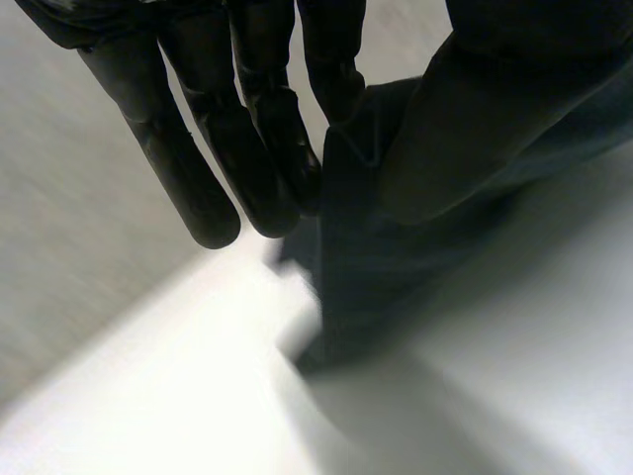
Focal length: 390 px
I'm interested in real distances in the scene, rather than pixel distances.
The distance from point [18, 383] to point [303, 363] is 56.5 cm.
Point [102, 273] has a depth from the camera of 62.3 cm.
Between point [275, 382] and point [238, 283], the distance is 20.4 cm.
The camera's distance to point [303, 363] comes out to 30.0 cm.
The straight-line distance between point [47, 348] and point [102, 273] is 14.5 cm.
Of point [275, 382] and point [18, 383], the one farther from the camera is point [18, 383].
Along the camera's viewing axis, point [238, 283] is 48.4 cm out.
